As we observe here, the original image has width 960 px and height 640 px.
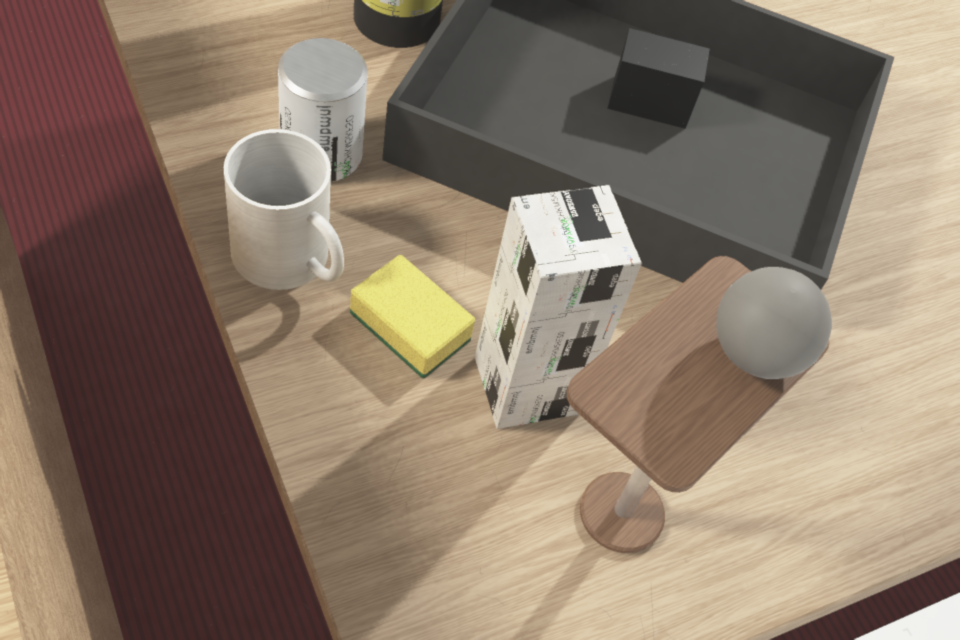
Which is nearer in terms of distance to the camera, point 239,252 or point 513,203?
point 513,203

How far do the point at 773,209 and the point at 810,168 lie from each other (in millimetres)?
72

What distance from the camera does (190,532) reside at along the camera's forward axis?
1682 millimetres

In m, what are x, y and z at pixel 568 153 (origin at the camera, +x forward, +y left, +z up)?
(1.083, -0.083, 0.157)

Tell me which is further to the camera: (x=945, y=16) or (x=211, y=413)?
(x=211, y=413)

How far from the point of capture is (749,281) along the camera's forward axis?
669 millimetres

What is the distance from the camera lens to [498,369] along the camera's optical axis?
87.8 cm

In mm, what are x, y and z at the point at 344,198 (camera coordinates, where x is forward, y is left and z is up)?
(1022, 120, 108)

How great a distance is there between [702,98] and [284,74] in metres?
0.434

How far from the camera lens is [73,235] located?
1.949 metres

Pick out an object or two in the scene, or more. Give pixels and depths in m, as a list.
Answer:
- block (658,78): 1.079 m
- box (552,300): 0.770 m

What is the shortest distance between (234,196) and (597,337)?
29.7 cm

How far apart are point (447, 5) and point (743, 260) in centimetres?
43.2

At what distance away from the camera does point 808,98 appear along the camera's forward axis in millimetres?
1168

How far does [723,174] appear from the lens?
1.094 metres

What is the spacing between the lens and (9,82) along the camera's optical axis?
212.2 centimetres

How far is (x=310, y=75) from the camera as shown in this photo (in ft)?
3.113

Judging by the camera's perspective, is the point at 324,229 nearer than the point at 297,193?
Yes
